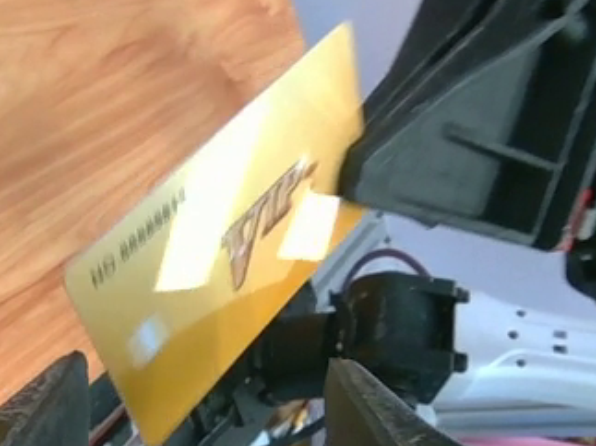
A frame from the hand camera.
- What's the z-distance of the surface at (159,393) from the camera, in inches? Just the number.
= 6.1
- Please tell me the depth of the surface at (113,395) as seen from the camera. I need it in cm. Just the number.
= 45.6
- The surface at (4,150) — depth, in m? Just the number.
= 0.410
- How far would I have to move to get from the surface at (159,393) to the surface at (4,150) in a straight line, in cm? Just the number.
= 29.4
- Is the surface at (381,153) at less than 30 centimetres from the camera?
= yep
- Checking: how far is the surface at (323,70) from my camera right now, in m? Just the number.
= 0.172
